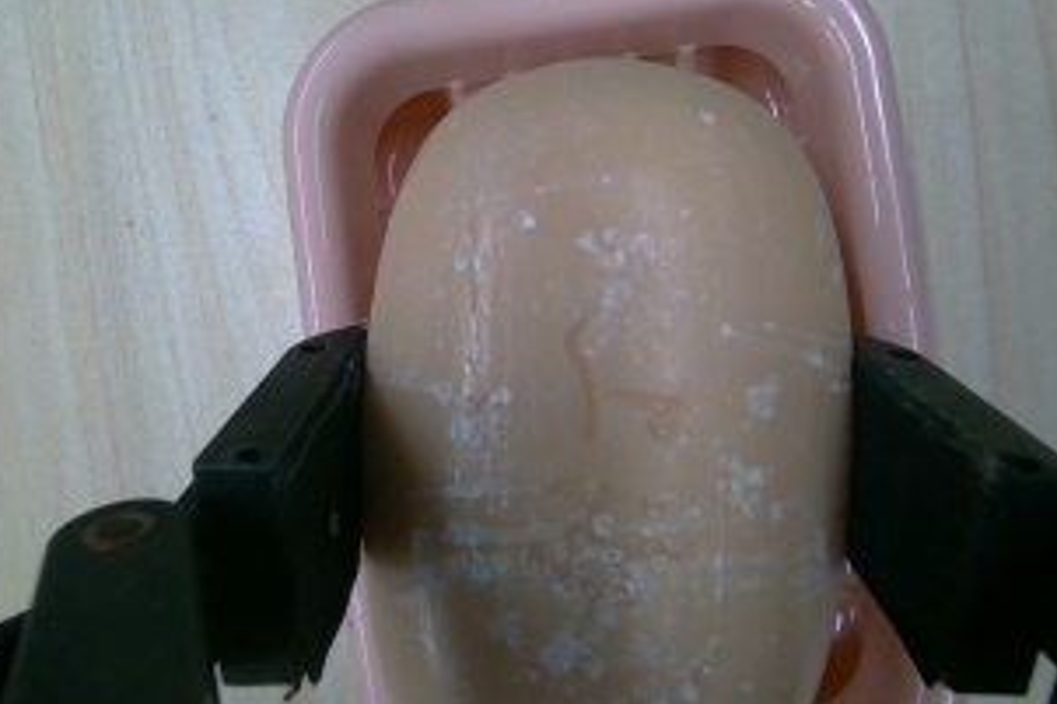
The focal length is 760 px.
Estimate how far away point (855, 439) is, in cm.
8.5
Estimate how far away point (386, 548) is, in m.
0.08
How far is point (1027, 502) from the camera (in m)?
0.06
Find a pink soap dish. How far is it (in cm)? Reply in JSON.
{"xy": [740, 12], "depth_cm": 10.3}
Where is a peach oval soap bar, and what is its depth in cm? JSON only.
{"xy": [607, 439], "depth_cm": 7.4}
